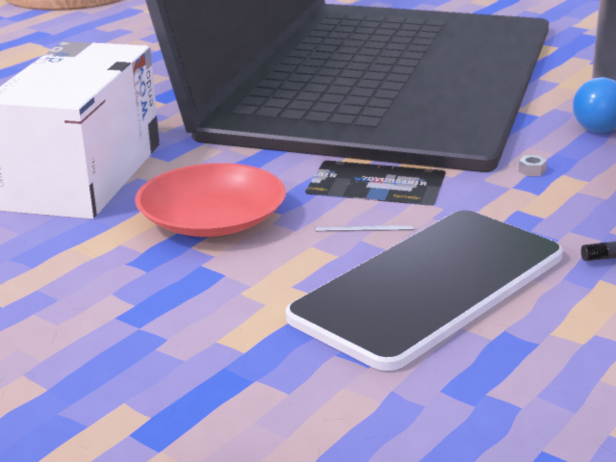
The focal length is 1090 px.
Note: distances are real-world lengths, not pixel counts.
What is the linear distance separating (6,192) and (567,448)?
1.290ft

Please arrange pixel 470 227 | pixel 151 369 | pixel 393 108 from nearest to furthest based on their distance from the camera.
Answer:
pixel 151 369, pixel 470 227, pixel 393 108

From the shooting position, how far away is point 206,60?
814 millimetres

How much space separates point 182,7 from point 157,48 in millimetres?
210

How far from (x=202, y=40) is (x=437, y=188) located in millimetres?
220

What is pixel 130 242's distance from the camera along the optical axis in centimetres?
66.3

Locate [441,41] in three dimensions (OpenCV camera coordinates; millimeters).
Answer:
(117, -165, 951)

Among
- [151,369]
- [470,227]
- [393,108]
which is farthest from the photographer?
[393,108]

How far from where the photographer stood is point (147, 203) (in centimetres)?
68.1

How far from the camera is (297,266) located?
63.1 cm

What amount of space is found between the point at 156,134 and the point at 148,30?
11.26 inches

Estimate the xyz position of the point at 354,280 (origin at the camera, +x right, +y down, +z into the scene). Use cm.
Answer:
(2.6, 2.7, 59.9)

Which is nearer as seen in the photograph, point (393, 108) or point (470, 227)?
point (470, 227)

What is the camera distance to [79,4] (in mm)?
1102

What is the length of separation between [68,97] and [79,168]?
4.4 cm

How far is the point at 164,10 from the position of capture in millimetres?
761

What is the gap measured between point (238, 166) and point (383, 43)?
0.284 m

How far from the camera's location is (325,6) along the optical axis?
1056mm

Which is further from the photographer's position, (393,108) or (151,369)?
(393,108)

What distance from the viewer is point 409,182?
726 mm

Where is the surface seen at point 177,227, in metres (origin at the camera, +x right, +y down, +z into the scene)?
(-0.077, -0.002, 0.642)

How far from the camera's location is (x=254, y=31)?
0.901 meters
